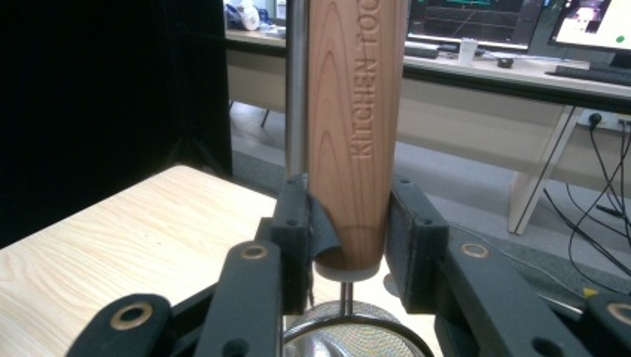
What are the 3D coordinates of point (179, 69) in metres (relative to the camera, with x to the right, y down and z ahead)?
(-0.556, -0.447, 1.322)

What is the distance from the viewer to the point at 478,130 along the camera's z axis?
151.7cm

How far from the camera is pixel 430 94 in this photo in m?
1.536

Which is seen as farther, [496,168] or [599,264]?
[496,168]

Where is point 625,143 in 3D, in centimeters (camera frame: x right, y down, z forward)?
(124.0, -13.8, 128.3)

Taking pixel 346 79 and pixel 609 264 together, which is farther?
pixel 609 264

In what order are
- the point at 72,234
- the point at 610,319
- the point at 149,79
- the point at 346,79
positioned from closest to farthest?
the point at 610,319
the point at 346,79
the point at 72,234
the point at 149,79

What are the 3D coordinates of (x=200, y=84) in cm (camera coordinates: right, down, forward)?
(-50.8, -41.7, 142.8)

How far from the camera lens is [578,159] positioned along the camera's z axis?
1390 mm

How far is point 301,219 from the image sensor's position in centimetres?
7.9

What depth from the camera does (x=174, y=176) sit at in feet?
2.231

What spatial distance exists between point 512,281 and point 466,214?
192.9cm

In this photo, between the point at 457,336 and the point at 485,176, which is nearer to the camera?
the point at 457,336

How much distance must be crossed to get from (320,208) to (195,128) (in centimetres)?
155.2

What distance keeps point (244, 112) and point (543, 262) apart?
236.1cm

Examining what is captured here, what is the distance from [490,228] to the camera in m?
1.711

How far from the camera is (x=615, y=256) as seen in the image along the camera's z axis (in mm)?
1575

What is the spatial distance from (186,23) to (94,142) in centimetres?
58.4

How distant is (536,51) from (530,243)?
1032 mm

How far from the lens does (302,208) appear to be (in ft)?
0.276

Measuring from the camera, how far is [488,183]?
2.095 meters

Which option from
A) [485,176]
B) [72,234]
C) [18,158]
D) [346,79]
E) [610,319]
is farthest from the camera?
[485,176]

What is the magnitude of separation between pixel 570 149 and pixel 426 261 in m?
1.703
